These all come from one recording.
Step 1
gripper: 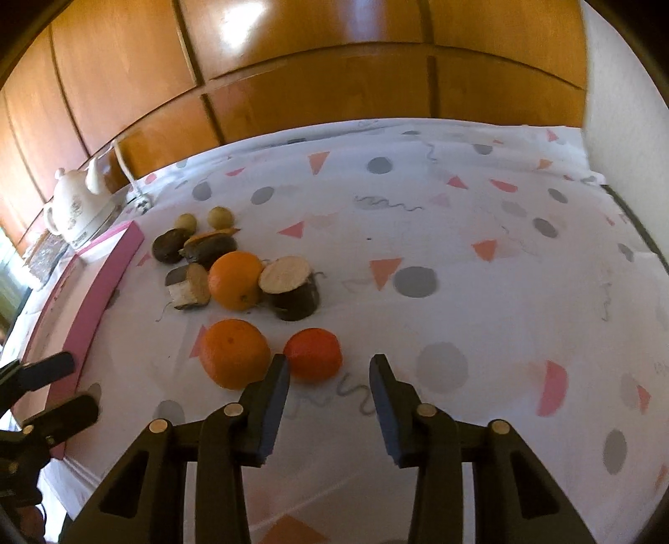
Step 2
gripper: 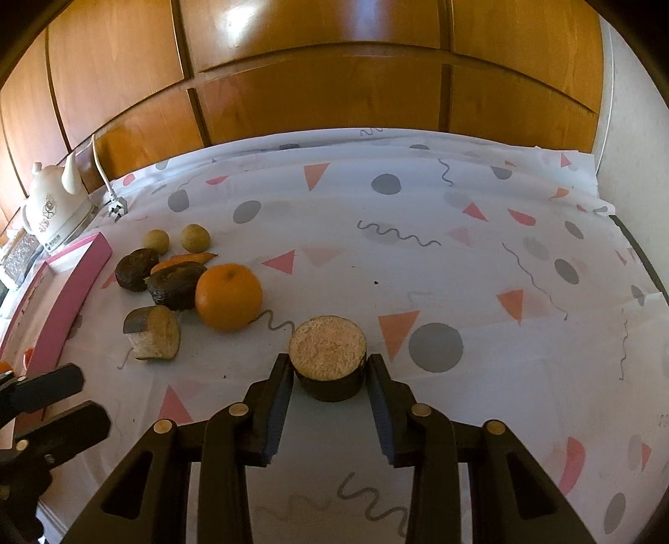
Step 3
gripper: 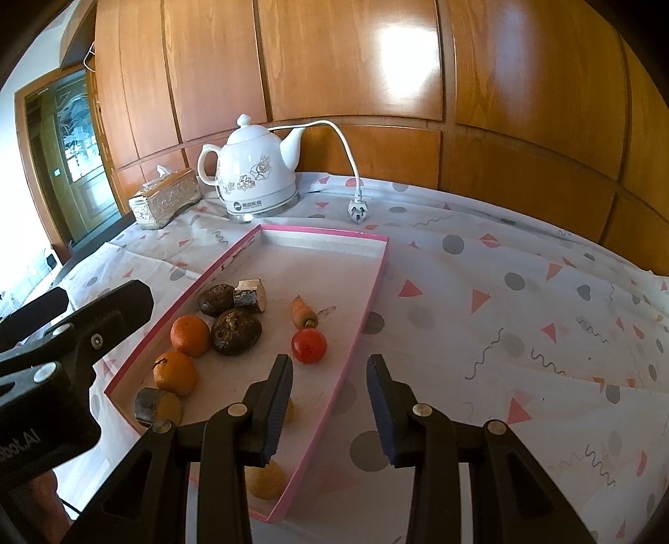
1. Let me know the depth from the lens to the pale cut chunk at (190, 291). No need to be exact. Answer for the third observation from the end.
roughly 17 cm
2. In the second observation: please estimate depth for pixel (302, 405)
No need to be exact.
roughly 12 cm
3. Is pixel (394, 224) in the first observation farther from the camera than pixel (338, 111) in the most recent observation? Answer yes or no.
no
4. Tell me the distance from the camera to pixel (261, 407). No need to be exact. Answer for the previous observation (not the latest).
roughly 8 cm
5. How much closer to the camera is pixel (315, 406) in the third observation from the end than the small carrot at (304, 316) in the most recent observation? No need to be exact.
9 cm
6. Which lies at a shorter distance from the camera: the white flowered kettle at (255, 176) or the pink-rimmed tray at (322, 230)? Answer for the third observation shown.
the pink-rimmed tray
